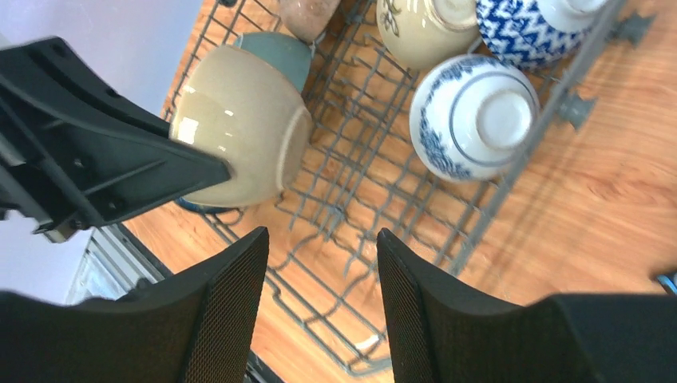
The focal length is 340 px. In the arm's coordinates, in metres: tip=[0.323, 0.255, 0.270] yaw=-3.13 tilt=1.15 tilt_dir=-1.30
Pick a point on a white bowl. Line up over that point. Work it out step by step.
White bowl: at (476, 107)
Spot straight below the gripper: (445, 253)
Gap right in the image: about 0.052 m
Gap up in the image: about 0.108 m
Image right, in the arm's axes = (cos(yaw), sin(yaw)) = (cos(-3.13), sin(-3.13)) = (-1.000, -0.012)
Image up, in the arm's axes = (-sin(yaw), cos(yaw)) = (0.012, -1.000)
Move = gap right * image right + gap up * image up = 0.052 * (-1.000, -0.012) + 0.108 * (0.012, -1.000) = (-0.051, -0.109) m
New position = tip + move = (0.323, 0.255) + (-0.051, -0.109) = (0.272, 0.146) m
Length of the move = sqrt((-0.051)^2 + (-0.109)^2) = 0.120 m
Already lined up (within 0.02 m)? 0.120 >= 0.02, so no
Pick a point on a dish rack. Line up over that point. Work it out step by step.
Dish rack: at (365, 189)
Spot straight below the gripper: (445, 253)
Gap right in the image: about -0.091 m
Gap up in the image: about 0.077 m
Image right, in the arm's axes = (cos(yaw), sin(yaw)) = (cos(-3.13), sin(-3.13)) = (-1.000, -0.012)
Image up, in the arm's axes = (-sin(yaw), cos(yaw)) = (0.012, -1.000)
Move = gap right * image right + gap up * image up = -0.091 * (-1.000, -0.012) + 0.077 * (0.012, -1.000) = (0.092, -0.076) m
New position = tip + move = (0.323, 0.255) + (0.092, -0.076) = (0.415, 0.179) m
Length of the move = sqrt(0.092^2 + (-0.076)^2) = 0.119 m
Already lined up (within 0.02 m)? 0.119 >= 0.02, so no
